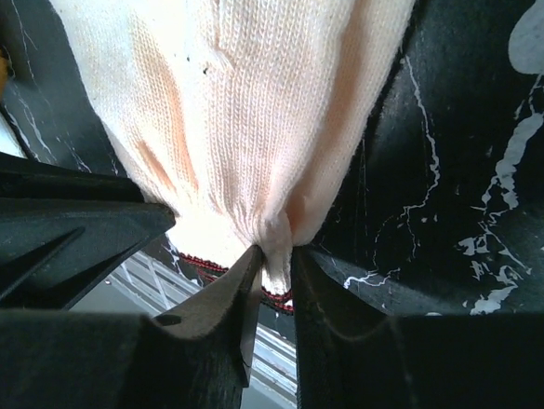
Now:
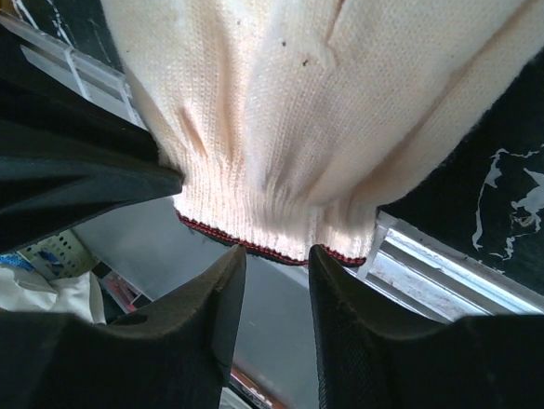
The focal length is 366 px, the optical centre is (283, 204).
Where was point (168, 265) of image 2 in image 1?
hidden
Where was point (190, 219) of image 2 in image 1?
moved
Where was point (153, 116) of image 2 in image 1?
moved
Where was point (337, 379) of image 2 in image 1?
on the gripper
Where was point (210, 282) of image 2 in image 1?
on the gripper
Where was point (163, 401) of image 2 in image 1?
on the gripper
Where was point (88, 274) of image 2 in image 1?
hidden
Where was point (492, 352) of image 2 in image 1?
on the gripper
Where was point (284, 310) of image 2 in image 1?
out of view
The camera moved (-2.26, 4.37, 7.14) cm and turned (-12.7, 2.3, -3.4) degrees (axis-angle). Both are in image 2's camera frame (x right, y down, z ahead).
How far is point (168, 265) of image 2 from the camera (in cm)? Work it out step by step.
Match in image 1: hidden, so can't triangulate
Depth ≈ 41.9 cm
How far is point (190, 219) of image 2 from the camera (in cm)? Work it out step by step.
Match in image 1: it moved, so can't triangulate
Depth ≈ 16.5 cm
